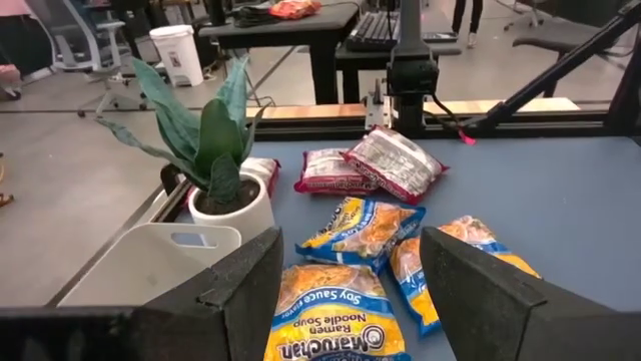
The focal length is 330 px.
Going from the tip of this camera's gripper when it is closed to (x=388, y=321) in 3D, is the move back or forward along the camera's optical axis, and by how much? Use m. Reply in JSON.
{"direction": "forward", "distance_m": 0.194}

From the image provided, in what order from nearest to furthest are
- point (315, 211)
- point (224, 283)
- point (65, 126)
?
point (224, 283)
point (315, 211)
point (65, 126)

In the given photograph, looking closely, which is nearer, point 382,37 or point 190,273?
point 190,273

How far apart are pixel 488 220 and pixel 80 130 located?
3.647 metres

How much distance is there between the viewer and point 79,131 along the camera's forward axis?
300.4 centimetres

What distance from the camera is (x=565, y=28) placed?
1781 millimetres

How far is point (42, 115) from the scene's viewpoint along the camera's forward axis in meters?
3.409

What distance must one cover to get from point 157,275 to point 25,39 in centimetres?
556.2

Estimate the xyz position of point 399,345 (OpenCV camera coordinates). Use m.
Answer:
(0.068, 0.146, 0.290)

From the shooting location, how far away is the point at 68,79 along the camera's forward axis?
4444 millimetres

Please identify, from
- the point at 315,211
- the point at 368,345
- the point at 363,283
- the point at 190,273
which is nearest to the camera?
the point at 368,345

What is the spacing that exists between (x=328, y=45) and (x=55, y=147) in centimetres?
298.2

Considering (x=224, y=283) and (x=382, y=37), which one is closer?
(x=224, y=283)

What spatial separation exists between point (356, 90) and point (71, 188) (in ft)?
7.445

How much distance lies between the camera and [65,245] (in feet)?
5.863

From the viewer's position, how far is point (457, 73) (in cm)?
308.1

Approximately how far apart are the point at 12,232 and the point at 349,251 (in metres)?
2.457

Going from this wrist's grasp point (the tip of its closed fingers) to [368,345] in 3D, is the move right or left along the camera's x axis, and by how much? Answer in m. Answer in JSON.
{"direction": "right", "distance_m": 0.030}

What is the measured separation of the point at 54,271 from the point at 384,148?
1916 millimetres

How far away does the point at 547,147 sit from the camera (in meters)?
0.555

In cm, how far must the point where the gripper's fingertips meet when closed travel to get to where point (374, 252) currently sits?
25.0

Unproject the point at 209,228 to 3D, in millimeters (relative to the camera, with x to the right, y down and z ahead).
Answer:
(-123, 48, 350)

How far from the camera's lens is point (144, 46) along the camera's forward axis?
3.941m

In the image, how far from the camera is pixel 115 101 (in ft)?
11.339

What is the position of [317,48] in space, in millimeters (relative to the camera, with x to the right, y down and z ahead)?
(-16, -403, 968)

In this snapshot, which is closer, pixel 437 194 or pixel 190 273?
pixel 190 273

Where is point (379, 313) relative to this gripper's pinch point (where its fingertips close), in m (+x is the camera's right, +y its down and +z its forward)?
(0.043, 0.105, 0.200)
